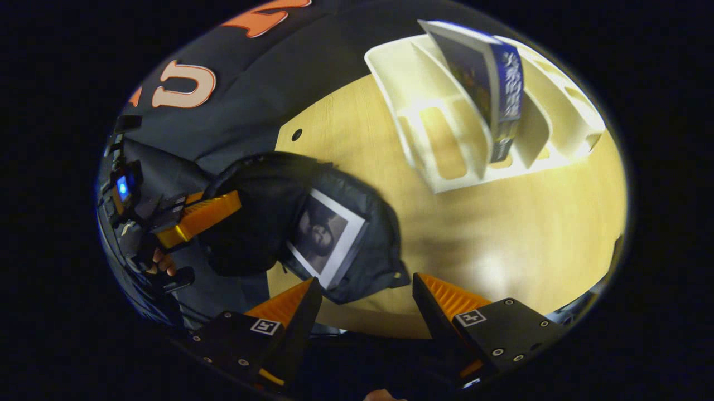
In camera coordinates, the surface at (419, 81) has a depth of 23.6 cm.
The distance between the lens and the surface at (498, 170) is 21.6 cm.
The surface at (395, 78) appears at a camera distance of 22.7 cm.
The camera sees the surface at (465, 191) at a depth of 24.9 cm.
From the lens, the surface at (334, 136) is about 42.9 cm away.
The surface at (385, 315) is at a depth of 28.9 cm.
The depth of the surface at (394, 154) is 32.5 cm.
